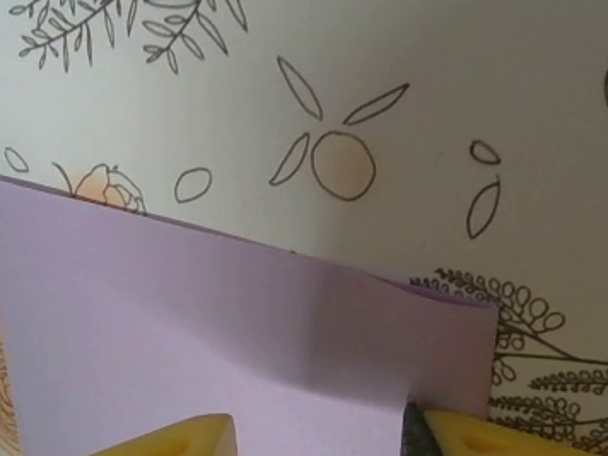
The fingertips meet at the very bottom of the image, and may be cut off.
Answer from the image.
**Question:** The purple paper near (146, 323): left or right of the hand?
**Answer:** left

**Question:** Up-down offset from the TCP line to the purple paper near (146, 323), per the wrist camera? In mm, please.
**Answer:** 2 mm up

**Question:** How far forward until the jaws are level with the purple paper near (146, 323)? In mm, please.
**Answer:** about 24 mm

